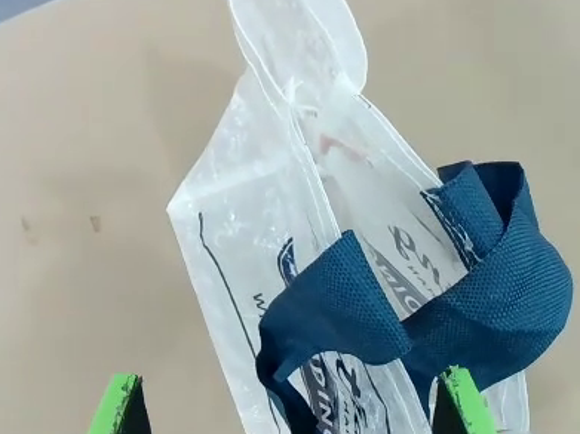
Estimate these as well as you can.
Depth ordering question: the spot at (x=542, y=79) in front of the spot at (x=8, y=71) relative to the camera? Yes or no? No.
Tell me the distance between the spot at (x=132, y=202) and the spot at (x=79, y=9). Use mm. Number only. 173
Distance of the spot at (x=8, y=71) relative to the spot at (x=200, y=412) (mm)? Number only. 326
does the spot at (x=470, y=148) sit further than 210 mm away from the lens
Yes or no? Yes.
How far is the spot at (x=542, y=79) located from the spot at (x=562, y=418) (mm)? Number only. 335
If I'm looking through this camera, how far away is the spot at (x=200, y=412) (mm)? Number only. 413
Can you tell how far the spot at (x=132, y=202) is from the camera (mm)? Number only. 413
